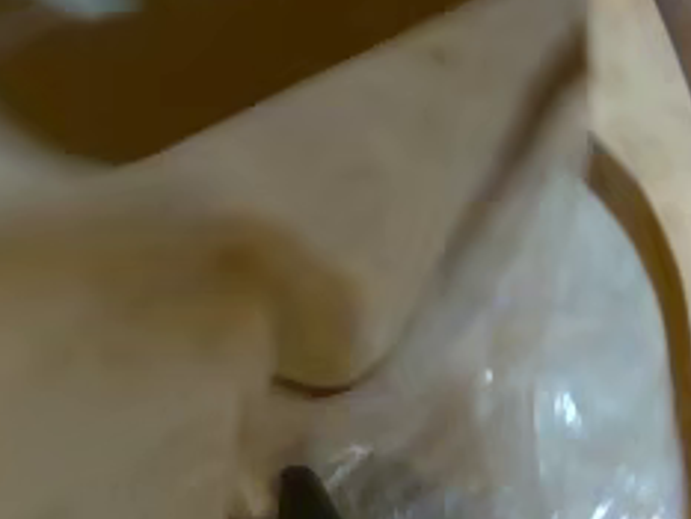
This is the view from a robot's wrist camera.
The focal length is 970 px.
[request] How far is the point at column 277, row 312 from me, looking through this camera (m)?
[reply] Its depth is about 0.128 meters.
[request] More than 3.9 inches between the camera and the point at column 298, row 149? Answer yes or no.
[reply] Yes.
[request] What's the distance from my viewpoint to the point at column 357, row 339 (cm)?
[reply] Roughly 13.1 centimeters.
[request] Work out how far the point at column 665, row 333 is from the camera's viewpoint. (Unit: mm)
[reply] I'd estimate 147 millimeters.
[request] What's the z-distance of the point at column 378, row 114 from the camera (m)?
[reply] It's roughly 0.128 meters from the lens.
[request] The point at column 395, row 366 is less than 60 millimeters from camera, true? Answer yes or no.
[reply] No.
